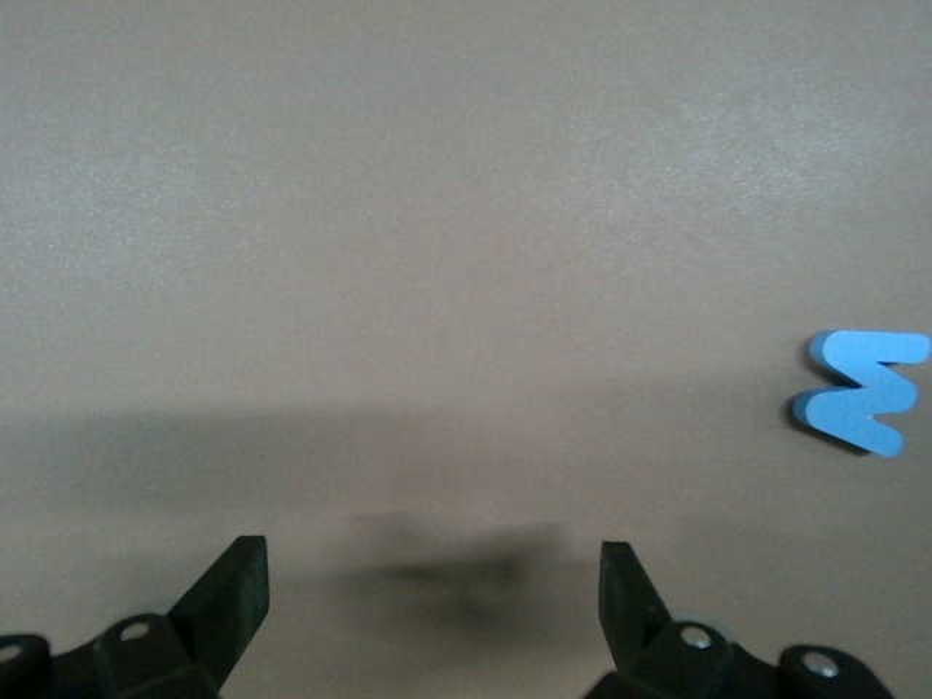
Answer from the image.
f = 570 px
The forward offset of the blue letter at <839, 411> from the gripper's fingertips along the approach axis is 0.4 in.
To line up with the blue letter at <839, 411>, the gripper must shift right.
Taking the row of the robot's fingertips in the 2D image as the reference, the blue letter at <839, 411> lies above it.
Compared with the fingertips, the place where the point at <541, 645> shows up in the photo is lower.
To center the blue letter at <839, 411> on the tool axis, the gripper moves 4.8 in right and 1.8 in up.
